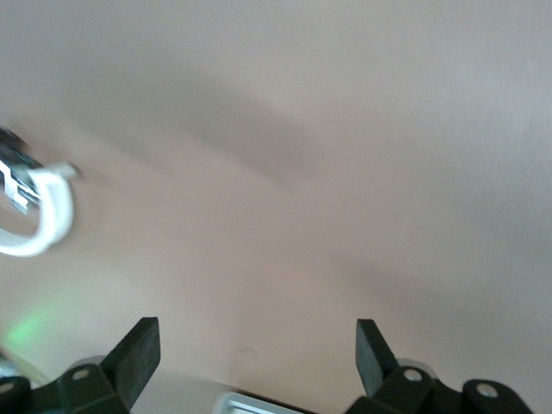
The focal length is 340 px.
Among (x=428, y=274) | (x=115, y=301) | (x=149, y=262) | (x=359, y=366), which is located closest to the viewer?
(x=359, y=366)

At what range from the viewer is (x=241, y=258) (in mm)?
330

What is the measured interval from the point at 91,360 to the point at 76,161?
309 millimetres

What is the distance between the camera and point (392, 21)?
215 millimetres

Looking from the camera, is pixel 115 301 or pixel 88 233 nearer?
pixel 88 233

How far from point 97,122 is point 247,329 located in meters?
0.260

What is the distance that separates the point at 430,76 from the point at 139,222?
0.288 meters

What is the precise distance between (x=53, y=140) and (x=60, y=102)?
4.1cm

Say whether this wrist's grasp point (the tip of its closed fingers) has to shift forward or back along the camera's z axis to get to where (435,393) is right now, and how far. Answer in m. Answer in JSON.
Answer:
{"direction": "back", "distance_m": 0.065}

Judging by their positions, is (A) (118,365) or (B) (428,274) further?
(B) (428,274)

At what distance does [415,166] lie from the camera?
254 mm

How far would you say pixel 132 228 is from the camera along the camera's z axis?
0.342 meters

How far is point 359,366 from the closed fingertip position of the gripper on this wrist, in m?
0.050

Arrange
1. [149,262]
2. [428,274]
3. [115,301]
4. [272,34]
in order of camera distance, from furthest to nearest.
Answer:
[115,301]
[149,262]
[428,274]
[272,34]

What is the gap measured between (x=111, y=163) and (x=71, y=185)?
60mm

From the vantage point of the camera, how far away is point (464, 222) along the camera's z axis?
0.265 metres

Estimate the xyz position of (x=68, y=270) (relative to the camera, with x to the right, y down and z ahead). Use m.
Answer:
(-0.250, 0.071, 0.394)

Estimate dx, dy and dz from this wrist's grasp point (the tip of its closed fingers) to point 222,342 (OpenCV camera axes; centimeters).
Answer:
(-5.7, 9.5, 23.1)

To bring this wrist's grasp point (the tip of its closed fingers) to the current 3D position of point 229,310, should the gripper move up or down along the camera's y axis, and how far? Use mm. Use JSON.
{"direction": "down", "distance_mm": 47}

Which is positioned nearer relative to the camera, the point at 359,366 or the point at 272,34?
the point at 359,366

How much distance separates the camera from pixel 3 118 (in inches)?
12.42

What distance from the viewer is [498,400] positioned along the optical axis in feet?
0.301

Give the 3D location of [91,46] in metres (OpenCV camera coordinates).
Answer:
(-0.149, -0.132, 0.265)

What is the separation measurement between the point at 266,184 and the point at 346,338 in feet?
0.617

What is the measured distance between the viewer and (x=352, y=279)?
0.314m

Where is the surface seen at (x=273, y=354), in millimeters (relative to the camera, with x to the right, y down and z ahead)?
(-6, 166, 386)

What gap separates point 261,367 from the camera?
40.2 centimetres
